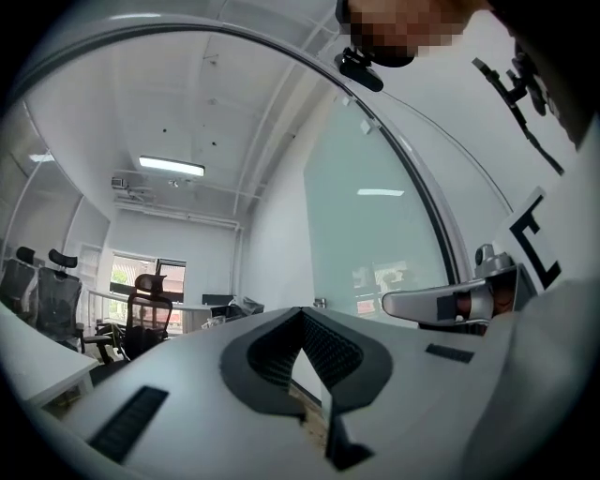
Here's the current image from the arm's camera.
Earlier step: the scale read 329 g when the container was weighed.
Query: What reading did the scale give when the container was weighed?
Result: 329 g
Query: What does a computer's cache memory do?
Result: It keeps frequently used data close to the processor so it can be reached quickly.
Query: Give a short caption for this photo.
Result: Fisheye gripper view of a white office
Query: How far back from the lens is pixel (197, 231)? A rough figure will do.
Result: Estimated at 3.3m.
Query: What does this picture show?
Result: A fisheye view over a gripper shows a white room with mesh-backed office chairs, white desks, a window and a pale green panel, with a pixelated area at the top.
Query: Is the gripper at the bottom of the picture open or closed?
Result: It looks partly open
